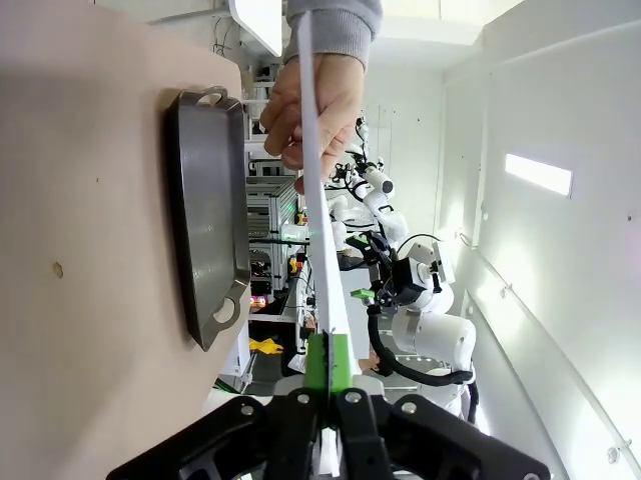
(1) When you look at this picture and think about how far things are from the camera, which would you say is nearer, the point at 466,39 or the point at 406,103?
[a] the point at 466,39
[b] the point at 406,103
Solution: [a] the point at 466,39
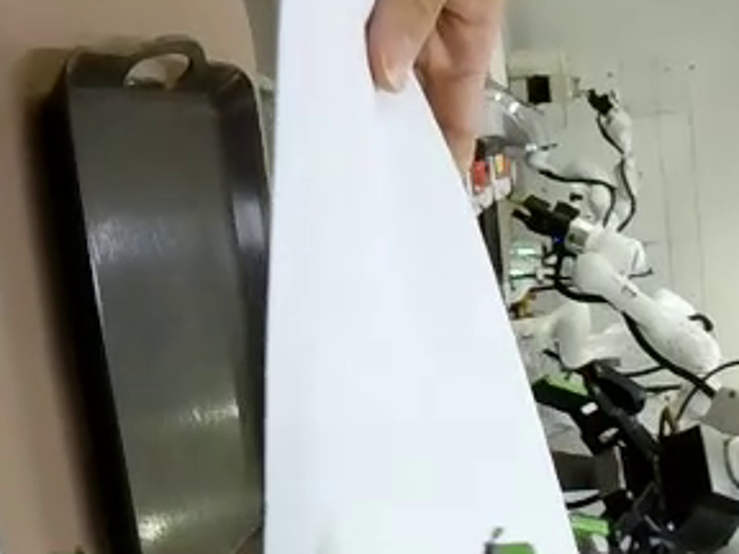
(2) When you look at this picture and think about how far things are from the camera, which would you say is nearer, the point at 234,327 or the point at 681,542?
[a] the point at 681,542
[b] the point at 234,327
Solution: [a] the point at 681,542
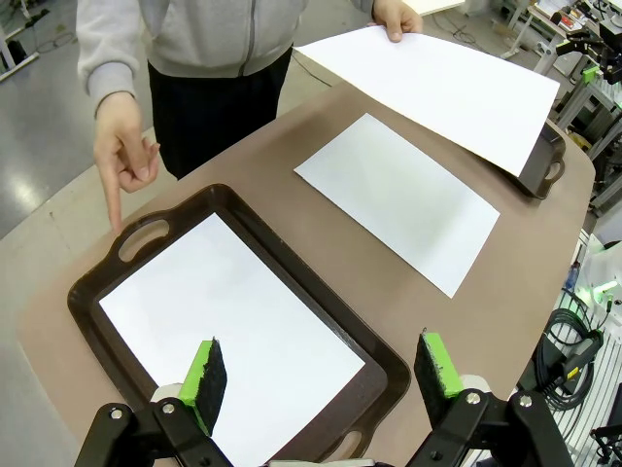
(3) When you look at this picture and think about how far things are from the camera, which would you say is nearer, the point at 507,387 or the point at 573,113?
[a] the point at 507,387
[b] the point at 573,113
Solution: [a] the point at 507,387
